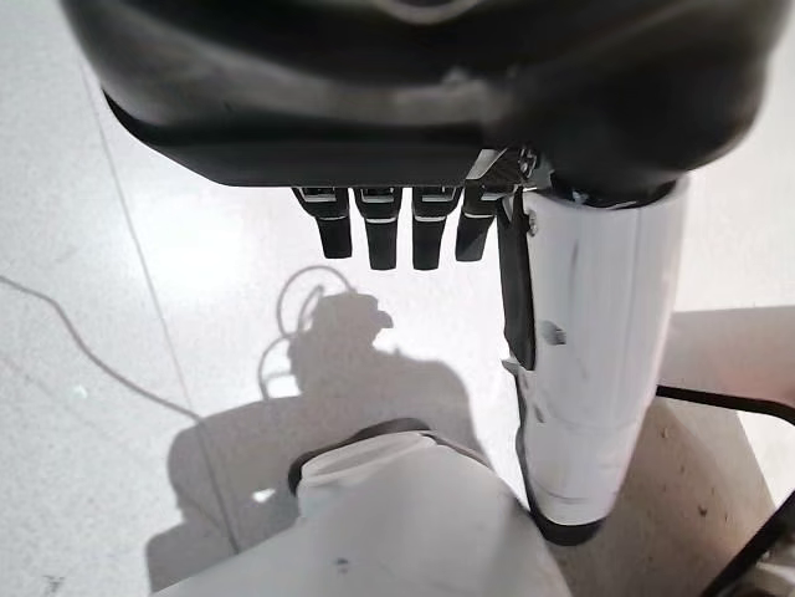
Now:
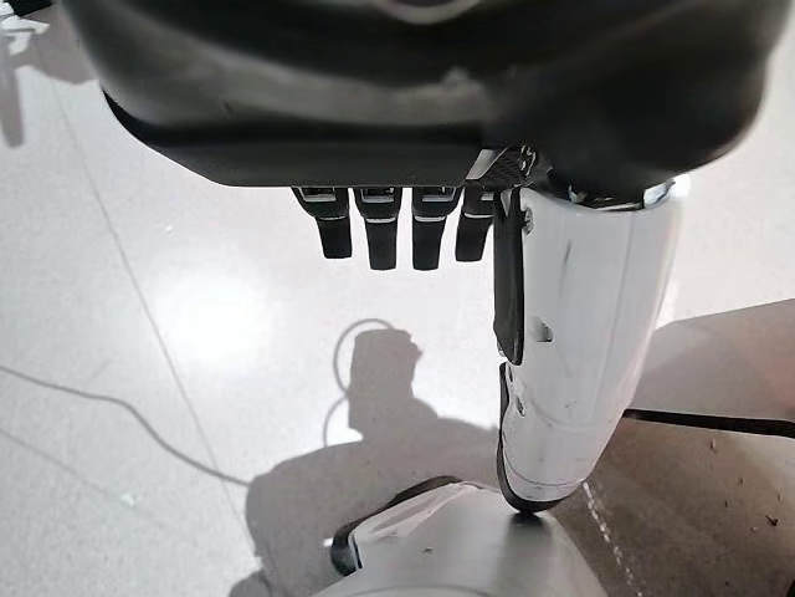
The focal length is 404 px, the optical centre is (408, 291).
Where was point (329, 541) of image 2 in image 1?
[287, 465]
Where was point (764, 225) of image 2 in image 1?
[759, 238]
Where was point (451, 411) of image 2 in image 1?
[427, 360]
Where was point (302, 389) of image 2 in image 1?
[280, 314]
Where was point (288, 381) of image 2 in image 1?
[267, 302]
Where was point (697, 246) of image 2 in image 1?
[693, 246]
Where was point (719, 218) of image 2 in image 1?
[720, 223]
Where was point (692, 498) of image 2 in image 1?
[635, 477]
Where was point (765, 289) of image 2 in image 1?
[745, 299]
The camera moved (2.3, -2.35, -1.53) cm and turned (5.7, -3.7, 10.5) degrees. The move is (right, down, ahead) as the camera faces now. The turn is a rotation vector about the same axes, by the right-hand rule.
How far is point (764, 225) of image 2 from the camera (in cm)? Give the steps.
Match in image 1: (759, 238)
Lens distortion: small
Corrected for the turn = (759, 238) rotated by (-5.7, 3.7, -10.5) degrees = (788, 208)
Shift in x = 788 - 764 = 24 px
Pixels from centre = 788 - 408 = 380 px
Depth = (focal length × move right - pixels from centre × move ahead) / shift = (404 × 2.3 - 380 × (-1.53)) / 24 = (929.2 - (-581.4)) / 24 = 1510.6 / 24 = 62.9 cm
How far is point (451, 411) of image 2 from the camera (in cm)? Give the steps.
Match in image 1: (427, 360)
Lens distortion: small
Corrected for the turn = (427, 360) rotated by (-5.7, 3.7, -10.5) degrees = (470, 395)
Shift in x = 470 - 451 = 19 px
Pixels from centre = 470 - 408 = 62 px
Depth = (focal length × move right - pixels from centre × move ahead) / shift = (404 × 2.3 - 62 × (-1.53)) / 19 = (929.2 - (-94.86)) / 19 = 1024.06 / 19 = 53.9 cm
